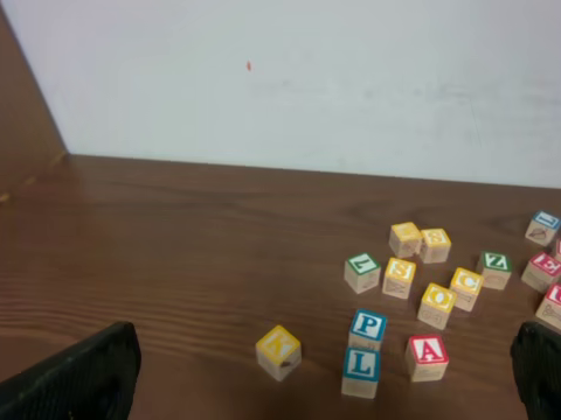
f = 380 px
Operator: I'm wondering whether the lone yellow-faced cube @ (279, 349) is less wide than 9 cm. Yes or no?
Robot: yes
